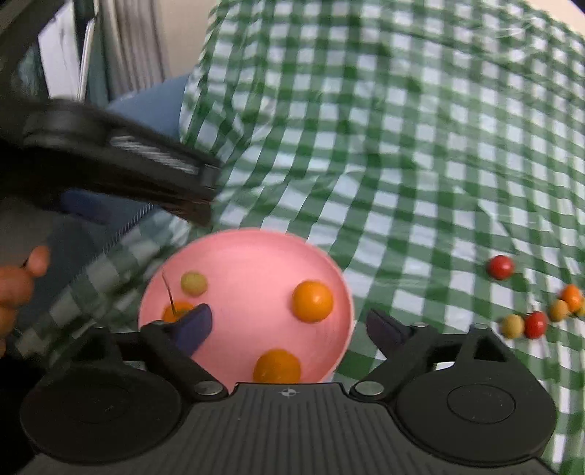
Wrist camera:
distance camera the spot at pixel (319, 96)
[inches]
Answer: Roughly 18.0 in.
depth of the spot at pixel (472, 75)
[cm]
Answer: Roughly 34.9 cm.
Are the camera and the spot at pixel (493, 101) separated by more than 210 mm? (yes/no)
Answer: Yes.
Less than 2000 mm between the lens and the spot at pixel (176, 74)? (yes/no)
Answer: Yes.
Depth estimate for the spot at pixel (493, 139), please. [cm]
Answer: Roughly 36.4 cm.
